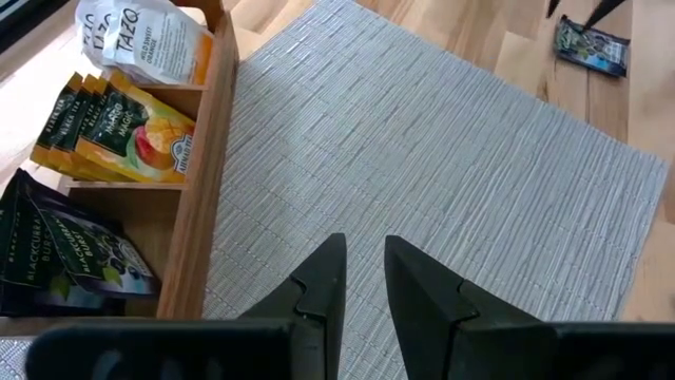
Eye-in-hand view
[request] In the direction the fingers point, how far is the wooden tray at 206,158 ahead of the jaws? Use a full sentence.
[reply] The wooden tray at 206,158 lies ahead of the gripper tips, along the gripper axis, by 12.5 centimetres.
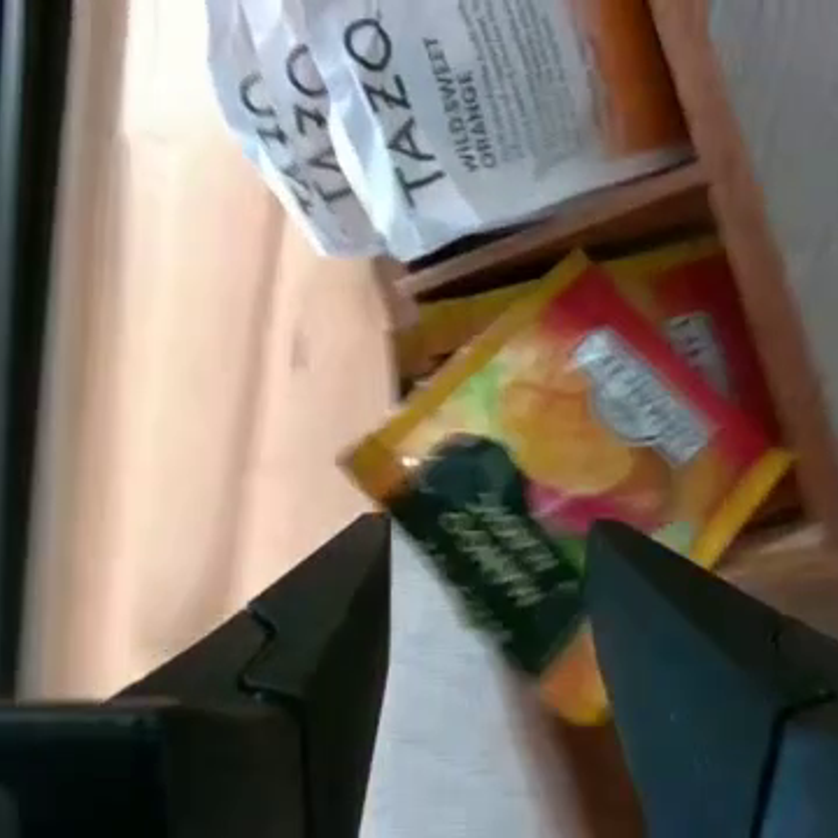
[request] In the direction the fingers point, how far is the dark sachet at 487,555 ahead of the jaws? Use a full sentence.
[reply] The dark sachet at 487,555 lies ahead of the gripper tips, along the gripper axis, by 2.2 centimetres.
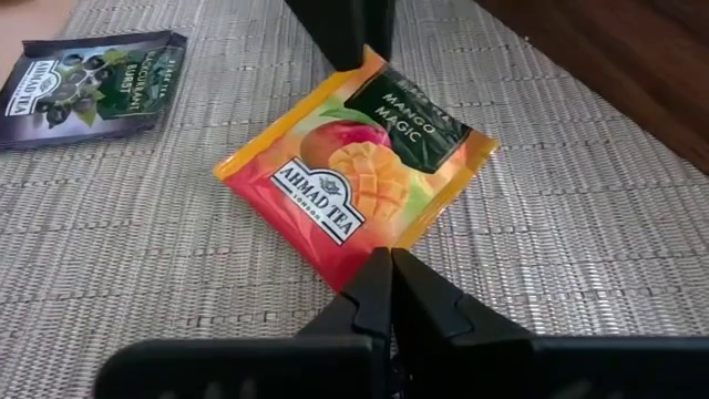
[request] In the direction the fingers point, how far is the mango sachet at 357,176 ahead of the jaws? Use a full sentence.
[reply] The mango sachet at 357,176 lies ahead of the gripper tips, along the gripper axis, by 1.7 centimetres.
